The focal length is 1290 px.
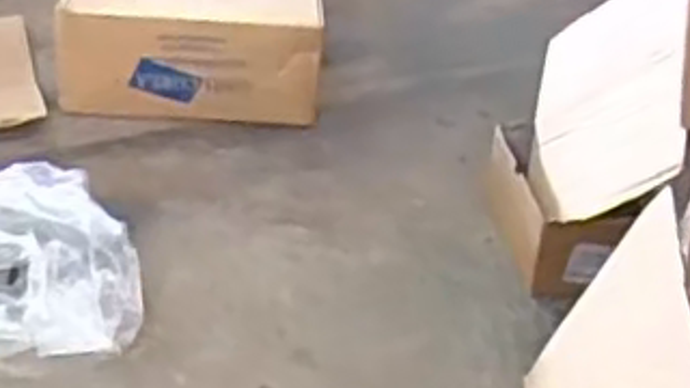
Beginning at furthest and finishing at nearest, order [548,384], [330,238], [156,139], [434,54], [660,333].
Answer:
1. [434,54]
2. [156,139]
3. [330,238]
4. [548,384]
5. [660,333]

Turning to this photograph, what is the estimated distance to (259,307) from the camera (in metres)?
1.356

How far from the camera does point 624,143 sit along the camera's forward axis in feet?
4.325

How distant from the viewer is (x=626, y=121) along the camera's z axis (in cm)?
132.0

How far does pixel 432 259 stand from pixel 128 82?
1.571ft

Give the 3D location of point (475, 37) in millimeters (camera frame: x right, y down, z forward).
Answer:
(209, -250, 2042)

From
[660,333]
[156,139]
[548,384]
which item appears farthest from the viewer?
[156,139]

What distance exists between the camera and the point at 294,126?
1.663 meters

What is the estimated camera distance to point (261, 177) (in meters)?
1.577

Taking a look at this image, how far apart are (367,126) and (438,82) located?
0.624ft

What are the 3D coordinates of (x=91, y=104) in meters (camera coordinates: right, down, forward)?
(-0.322, -0.114, 1.641)

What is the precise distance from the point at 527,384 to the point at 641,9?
1.314ft

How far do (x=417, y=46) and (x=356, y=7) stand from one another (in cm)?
15.4

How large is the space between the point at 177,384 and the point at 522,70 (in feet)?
3.081

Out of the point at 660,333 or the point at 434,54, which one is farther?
the point at 434,54

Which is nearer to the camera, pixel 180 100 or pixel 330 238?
pixel 330 238

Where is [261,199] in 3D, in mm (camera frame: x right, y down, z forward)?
(-99, 6, 1543)

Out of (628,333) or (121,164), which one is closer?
(628,333)

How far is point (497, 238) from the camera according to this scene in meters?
1.474

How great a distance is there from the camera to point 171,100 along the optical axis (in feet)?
5.369

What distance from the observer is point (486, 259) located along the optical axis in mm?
1436

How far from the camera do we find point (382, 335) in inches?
51.72

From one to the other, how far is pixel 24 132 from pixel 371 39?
62.3 centimetres
